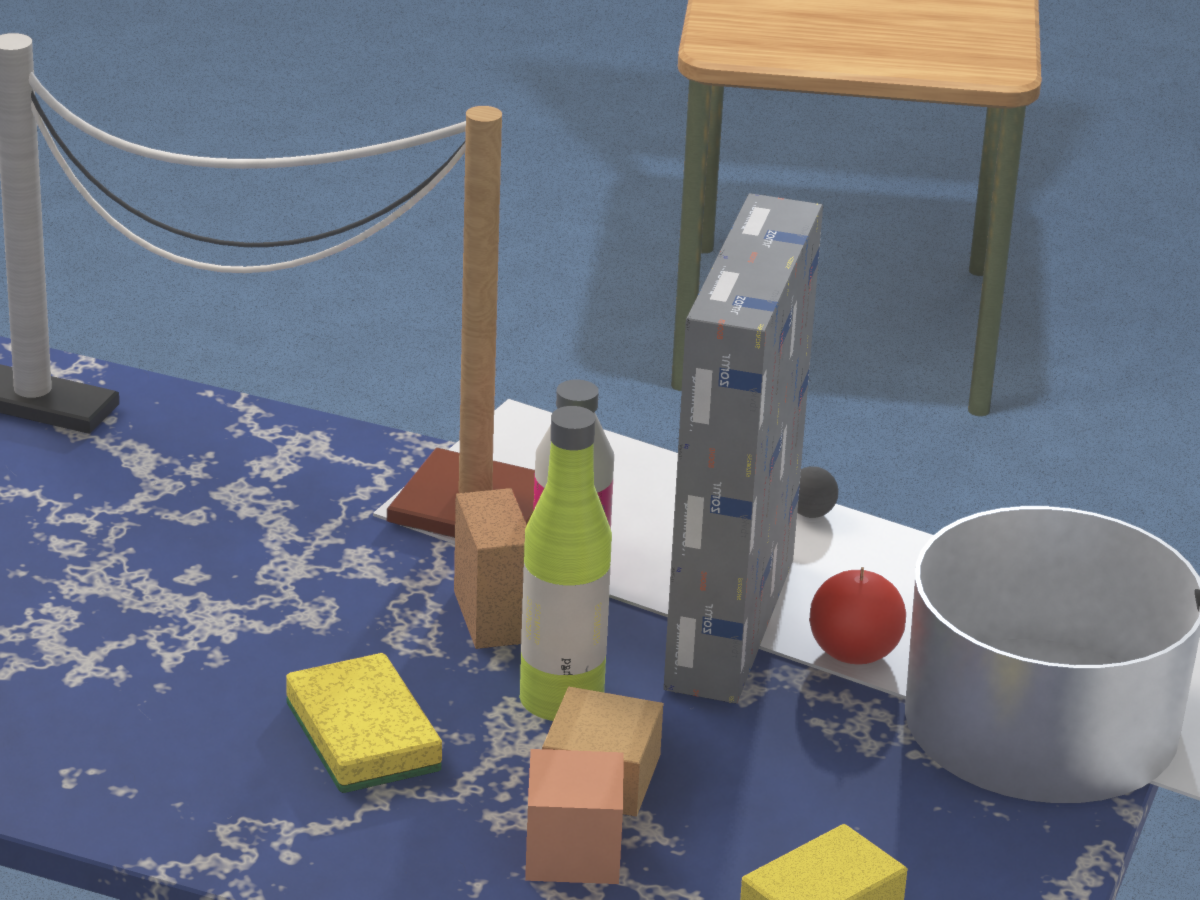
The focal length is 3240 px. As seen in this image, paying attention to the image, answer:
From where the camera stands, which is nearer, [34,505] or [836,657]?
[836,657]

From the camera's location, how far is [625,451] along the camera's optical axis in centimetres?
258.4

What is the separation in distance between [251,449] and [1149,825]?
126.4 cm

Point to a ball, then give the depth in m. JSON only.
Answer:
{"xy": [816, 492], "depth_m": 2.485}

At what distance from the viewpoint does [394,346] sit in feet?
13.833

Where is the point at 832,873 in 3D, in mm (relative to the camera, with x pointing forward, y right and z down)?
(2081, 149, 272)

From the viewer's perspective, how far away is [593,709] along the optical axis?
2.212 m

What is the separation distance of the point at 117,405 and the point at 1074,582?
0.789 metres

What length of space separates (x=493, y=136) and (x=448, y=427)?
173.4 centimetres

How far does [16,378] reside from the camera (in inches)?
101.81

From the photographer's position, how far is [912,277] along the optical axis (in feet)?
14.550

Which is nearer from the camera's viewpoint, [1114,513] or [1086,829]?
[1086,829]

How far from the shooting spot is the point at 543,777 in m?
2.118

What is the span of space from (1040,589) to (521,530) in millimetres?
379

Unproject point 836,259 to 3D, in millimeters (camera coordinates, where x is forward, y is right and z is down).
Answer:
(4471, 326, -263)

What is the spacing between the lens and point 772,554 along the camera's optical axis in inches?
92.25

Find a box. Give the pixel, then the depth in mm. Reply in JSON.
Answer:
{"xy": [490, 566], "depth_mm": 2311}

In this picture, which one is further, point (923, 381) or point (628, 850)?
point (923, 381)

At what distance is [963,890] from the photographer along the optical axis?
6.998 ft
